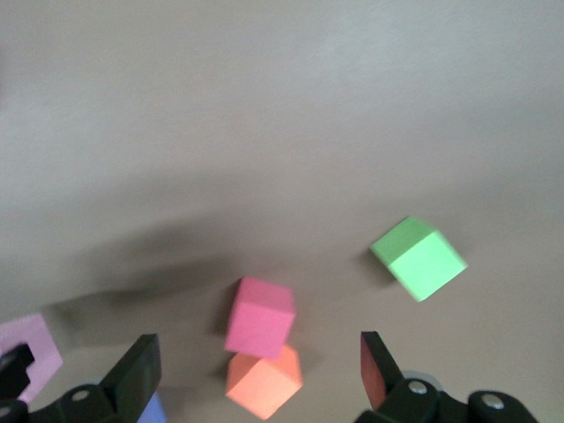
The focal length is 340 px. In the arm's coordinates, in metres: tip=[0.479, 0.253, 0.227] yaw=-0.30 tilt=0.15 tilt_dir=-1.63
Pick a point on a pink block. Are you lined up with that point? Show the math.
Pink block: pixel (263, 312)
Spot straight below the gripper: (265, 213)
Error right in the image: about -0.004 m
Error up in the image: about -0.092 m
Image right, in the arm's axes = (cos(yaw), sin(yaw)) = (cos(-0.30), sin(-0.30)) = (0.955, -0.296)
Image up, in the arm's axes = (-sin(yaw), cos(yaw)) = (0.296, 0.955)
Move = error right * image right + error up * image up = -0.004 * (0.955, -0.296) + (-0.092) * (0.296, 0.955) = (-0.031, -0.087) m
New position = tip + move = (0.479, 0.253) + (-0.031, -0.087) = (0.448, 0.166) m
Distance to move = sqrt((-0.031)^2 + (-0.087)^2) = 0.092 m
Lined up (within 0.02 m)? 0.092 >= 0.02, so no
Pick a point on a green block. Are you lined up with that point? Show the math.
Green block: pixel (414, 250)
Spot straight below the gripper: (265, 213)
Error right in the image: about 0.151 m
Error up in the image: about -0.028 m
Image right, in the arm's axes = (cos(yaw), sin(yaw)) = (cos(-0.30), sin(-0.30)) = (0.955, -0.296)
Image up, in the arm's axes = (-sin(yaw), cos(yaw)) = (0.296, 0.955)
Move = error right * image right + error up * image up = 0.151 * (0.955, -0.296) + (-0.028) * (0.296, 0.955) = (0.136, -0.071) m
New position = tip + move = (0.479, 0.253) + (0.136, -0.071) = (0.615, 0.182) m
Distance to move = sqrt(0.136^2 + (-0.071)^2) = 0.153 m
Lined up (within 0.02 m)? 0.153 >= 0.02, so no
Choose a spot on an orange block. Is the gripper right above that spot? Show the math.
Orange block: pixel (261, 383)
Spot straight below the gripper: (265, 213)
Error right in the image: about -0.008 m
Error up in the image: about -0.179 m
Image right, in the arm's axes = (cos(yaw), sin(yaw)) = (cos(-0.30), sin(-0.30)) = (0.955, -0.296)
Image up, in the arm's axes = (-sin(yaw), cos(yaw)) = (0.296, 0.955)
Move = error right * image right + error up * image up = -0.008 * (0.955, -0.296) + (-0.179) * (0.296, 0.955) = (-0.061, -0.169) m
New position = tip + move = (0.479, 0.253) + (-0.061, -0.169) = (0.418, 0.084) m
Distance to move = sqrt((-0.061)^2 + (-0.169)^2) = 0.180 m
Lined up (within 0.02 m)? 0.180 >= 0.02, so no
